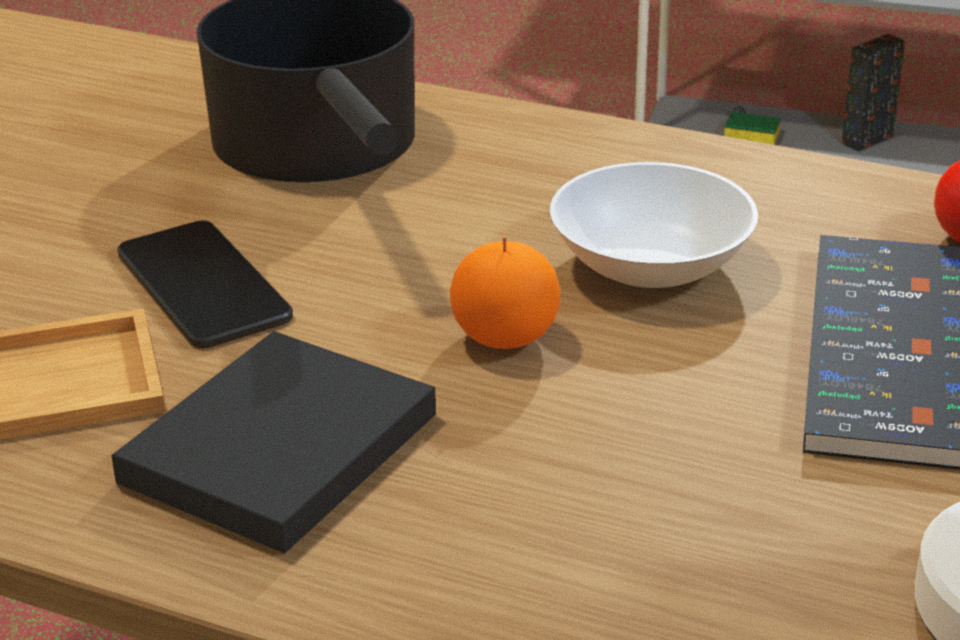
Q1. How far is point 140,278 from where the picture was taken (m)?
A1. approximately 1.22 meters

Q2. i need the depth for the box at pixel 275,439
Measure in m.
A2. approximately 1.03 meters

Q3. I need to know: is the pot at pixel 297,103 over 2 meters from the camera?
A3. no

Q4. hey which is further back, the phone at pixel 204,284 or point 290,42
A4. point 290,42

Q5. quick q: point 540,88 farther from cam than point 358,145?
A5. yes

